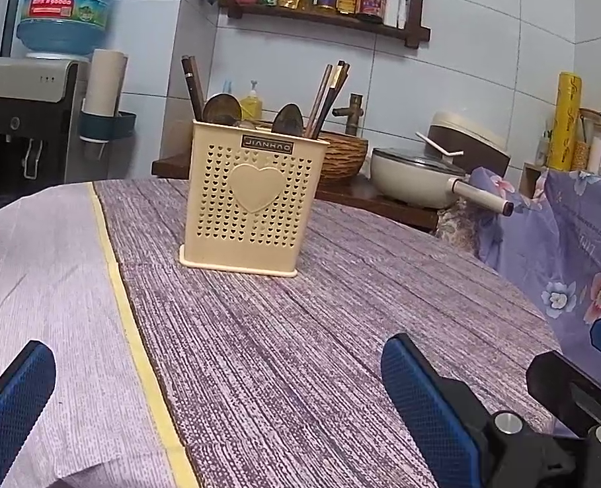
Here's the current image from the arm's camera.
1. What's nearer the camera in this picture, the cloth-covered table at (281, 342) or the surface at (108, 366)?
the surface at (108, 366)
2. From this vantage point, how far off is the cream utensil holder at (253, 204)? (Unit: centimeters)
about 41.7 cm
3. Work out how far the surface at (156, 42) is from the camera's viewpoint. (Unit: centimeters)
about 99.8 cm
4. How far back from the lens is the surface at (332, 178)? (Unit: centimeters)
about 111.6 cm
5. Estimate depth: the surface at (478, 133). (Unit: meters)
about 1.219 m
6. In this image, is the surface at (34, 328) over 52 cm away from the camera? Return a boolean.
false
